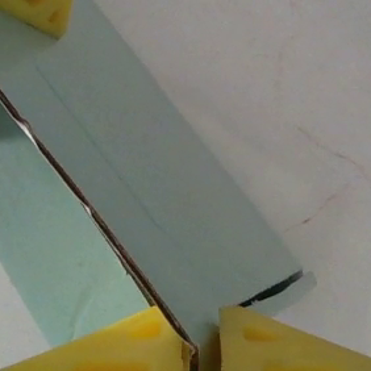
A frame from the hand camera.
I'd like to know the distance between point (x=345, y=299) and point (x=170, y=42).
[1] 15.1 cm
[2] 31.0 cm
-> [1] 15.1 cm
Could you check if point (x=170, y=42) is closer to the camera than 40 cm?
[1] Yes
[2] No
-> [1] Yes
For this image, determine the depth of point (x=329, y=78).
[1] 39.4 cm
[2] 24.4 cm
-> [2] 24.4 cm
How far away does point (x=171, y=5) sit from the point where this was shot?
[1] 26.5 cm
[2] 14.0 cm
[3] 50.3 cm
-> [1] 26.5 cm
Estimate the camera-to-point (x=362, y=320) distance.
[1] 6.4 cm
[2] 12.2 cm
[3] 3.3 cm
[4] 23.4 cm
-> [4] 23.4 cm
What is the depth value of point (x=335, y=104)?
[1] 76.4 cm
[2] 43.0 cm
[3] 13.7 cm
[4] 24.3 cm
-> [4] 24.3 cm
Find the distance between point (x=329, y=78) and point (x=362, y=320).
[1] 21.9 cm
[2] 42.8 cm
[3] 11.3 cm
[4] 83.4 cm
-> [3] 11.3 cm
